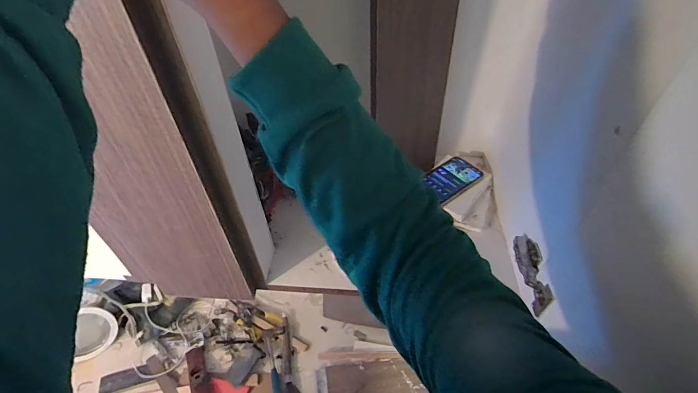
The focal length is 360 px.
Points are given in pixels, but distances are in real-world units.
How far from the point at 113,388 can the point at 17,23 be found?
1.25 m

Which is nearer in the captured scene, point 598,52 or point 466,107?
point 598,52

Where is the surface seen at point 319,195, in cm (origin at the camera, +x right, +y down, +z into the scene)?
(-2.4, -0.1, 29.0)

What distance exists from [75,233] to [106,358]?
48.16 inches

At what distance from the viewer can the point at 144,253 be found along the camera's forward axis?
0.54 meters

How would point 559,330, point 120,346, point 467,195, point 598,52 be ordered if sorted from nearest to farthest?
point 598,52 → point 559,330 → point 467,195 → point 120,346

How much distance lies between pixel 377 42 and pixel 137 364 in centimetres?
118.3

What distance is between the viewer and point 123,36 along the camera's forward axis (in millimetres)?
294

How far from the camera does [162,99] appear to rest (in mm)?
335

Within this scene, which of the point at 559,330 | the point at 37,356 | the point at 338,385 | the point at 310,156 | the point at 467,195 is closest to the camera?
the point at 37,356

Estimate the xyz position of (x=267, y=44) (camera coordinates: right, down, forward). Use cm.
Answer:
(-5.5, -10.2, 24.0)

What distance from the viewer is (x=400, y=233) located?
0.966ft

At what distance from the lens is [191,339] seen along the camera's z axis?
115.7cm

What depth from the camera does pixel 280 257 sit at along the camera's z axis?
669mm

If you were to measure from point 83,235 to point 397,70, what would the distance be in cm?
50.6

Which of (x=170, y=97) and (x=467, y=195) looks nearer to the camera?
(x=170, y=97)

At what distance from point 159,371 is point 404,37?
45.89 inches

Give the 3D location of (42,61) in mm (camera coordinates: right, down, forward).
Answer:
(-144, -63, 167)

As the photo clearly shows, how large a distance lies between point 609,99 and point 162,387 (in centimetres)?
127.1

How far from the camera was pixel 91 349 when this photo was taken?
112.7 centimetres

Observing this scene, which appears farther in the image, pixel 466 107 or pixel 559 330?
pixel 466 107

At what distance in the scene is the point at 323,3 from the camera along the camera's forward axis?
58.5 centimetres

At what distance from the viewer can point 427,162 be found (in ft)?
2.45
